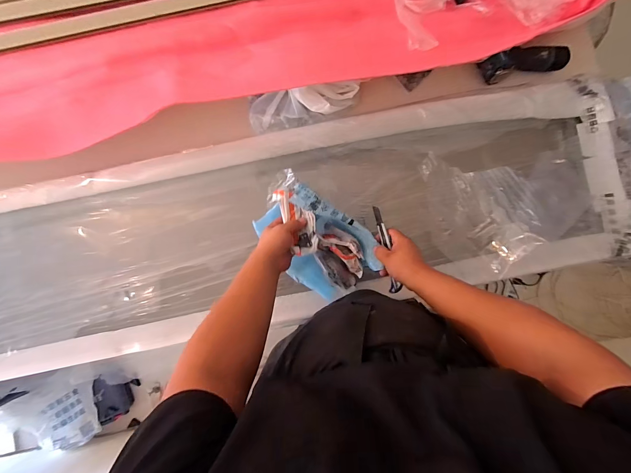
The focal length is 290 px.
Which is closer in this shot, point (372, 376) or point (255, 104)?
point (372, 376)

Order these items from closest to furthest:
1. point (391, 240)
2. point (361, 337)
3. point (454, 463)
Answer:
1. point (454, 463)
2. point (361, 337)
3. point (391, 240)

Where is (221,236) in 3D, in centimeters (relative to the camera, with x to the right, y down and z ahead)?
(-23.8, 0.1, 74.1)

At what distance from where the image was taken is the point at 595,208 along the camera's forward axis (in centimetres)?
72.7

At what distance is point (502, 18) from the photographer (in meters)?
0.715

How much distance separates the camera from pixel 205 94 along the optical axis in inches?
28.52

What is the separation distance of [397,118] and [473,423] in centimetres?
64.4

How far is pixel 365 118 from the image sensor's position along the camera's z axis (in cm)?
70.5

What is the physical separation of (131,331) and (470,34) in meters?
1.103

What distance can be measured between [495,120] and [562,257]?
362 millimetres

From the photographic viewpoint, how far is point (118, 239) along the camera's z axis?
76.8 cm

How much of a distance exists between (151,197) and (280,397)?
0.628 m

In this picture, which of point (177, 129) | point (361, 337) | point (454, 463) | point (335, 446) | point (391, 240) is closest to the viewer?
point (454, 463)

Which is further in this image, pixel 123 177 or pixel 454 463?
pixel 123 177

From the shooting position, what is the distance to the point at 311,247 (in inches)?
23.74

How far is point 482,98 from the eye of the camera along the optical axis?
2.259 ft

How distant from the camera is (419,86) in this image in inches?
29.78

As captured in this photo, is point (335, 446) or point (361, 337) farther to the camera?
point (361, 337)

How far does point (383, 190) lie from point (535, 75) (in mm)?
499

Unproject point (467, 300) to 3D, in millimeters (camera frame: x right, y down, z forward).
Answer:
(225, 96, 437)

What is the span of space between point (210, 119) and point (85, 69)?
1.261 feet

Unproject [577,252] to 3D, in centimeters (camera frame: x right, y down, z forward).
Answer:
(62.4, 3.7, 70.1)

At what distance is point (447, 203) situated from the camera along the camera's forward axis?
70.5cm
